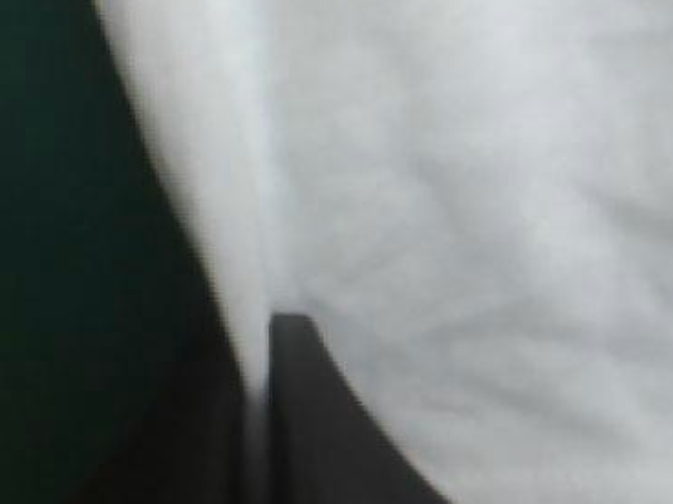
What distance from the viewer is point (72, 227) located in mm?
105

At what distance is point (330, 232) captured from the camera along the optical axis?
11.0 centimetres

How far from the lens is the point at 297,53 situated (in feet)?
0.34

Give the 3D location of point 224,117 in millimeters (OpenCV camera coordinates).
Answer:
(-13, -15, 103)

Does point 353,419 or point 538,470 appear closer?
point 353,419

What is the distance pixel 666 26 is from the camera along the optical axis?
0.348 feet

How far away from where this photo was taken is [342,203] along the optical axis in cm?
10.9

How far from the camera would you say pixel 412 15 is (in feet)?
0.33

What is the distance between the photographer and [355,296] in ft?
0.37

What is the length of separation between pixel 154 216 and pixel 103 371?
0.071ft

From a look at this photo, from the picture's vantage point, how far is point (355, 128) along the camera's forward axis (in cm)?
10.5

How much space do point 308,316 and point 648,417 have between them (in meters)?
0.05

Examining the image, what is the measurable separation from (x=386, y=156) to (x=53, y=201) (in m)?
0.04

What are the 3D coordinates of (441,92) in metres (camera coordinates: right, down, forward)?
(0.012, -0.018, 0.103)

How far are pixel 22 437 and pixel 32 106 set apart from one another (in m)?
0.04

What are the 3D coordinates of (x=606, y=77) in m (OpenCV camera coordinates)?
(0.031, -0.021, 0.108)

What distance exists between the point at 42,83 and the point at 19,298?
2.7cm

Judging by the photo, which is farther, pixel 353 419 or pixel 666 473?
pixel 666 473

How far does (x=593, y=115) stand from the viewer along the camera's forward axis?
0.357 feet

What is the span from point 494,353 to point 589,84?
0.116 feet
